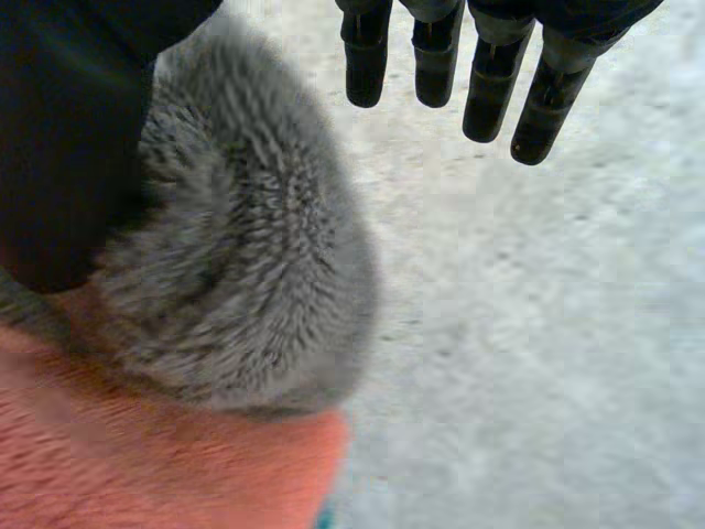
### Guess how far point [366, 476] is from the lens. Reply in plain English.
Measured from the camera, point [366, 476] is 52.9 cm away.

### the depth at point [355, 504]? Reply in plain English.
In this image, the depth of point [355, 504] is roughly 52.7 cm.

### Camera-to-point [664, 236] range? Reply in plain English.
The camera sees point [664, 236] at a depth of 53.1 cm.

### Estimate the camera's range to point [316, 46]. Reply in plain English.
Along the camera's viewing axis, point [316, 46] is 59.3 cm out.

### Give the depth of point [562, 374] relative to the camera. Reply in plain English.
The camera sees point [562, 374] at a depth of 52.4 cm.

